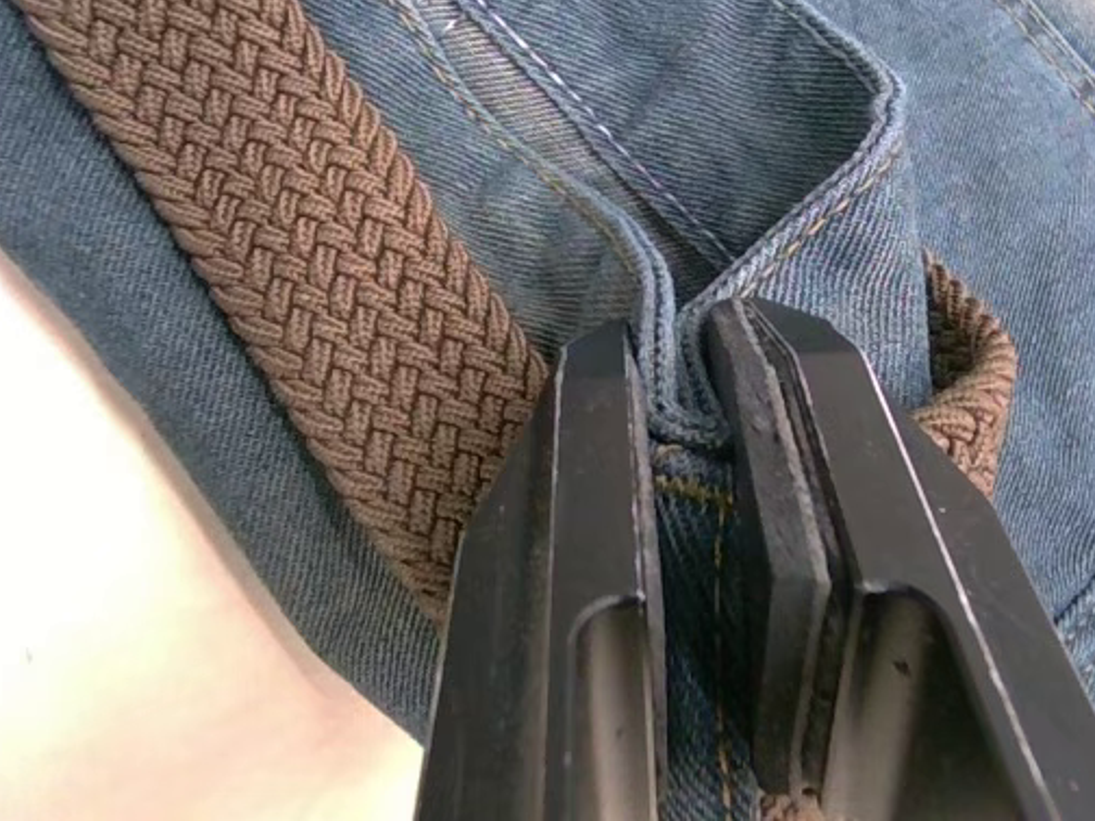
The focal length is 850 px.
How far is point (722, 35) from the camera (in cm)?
12.0
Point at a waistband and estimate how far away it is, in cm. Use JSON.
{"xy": [802, 213], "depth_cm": 10.0}
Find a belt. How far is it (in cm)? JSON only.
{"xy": [259, 192], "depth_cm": 9.5}
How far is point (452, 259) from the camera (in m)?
0.095
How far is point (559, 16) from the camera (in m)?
0.120
